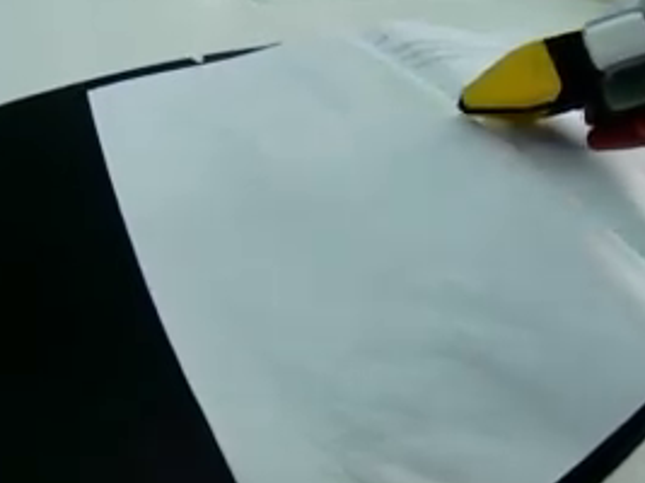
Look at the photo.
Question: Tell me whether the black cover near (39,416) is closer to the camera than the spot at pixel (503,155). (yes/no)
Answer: Yes.

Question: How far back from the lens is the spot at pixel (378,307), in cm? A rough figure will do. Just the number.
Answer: 17

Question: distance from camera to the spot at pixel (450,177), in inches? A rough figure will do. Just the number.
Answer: 9

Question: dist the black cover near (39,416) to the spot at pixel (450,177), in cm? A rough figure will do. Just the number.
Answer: 19

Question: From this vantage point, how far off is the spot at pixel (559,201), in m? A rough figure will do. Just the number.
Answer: 0.22

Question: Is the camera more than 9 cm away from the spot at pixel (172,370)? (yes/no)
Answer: Yes.

